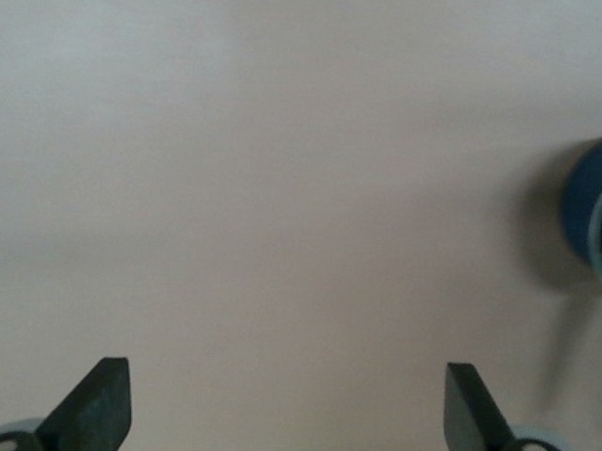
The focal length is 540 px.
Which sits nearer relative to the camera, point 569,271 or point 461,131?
point 461,131

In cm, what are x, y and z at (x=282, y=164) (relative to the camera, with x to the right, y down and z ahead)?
(-1.9, -6.4, 55.4)

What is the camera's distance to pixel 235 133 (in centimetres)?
54.6

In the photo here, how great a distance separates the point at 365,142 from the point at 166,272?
0.842ft

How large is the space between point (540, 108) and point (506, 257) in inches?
6.39

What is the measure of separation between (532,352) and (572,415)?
3.96 inches

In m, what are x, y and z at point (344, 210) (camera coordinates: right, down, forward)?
(0.046, -0.017, 0.567)

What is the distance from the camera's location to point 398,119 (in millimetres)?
537

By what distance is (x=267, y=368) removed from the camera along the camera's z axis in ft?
2.05

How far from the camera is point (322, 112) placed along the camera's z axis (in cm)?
53.7

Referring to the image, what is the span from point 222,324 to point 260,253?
0.313ft

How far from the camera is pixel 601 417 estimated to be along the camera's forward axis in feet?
2.07

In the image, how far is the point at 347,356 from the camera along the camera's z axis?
24.28 inches

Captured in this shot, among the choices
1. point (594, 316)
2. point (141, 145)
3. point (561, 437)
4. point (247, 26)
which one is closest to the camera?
point (247, 26)

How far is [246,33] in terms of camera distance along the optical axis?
1.697 feet

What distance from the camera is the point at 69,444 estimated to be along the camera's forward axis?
0.398 feet

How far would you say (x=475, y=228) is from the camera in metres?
0.57

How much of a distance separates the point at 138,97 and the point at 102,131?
0.173ft

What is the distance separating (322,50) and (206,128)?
14.2 cm

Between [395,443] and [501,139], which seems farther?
[395,443]

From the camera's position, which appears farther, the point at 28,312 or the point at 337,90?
the point at 28,312

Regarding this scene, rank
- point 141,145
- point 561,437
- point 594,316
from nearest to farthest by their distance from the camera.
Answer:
1. point 141,145
2. point 594,316
3. point 561,437

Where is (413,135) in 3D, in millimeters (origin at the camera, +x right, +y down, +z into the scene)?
(116, -92, 541)
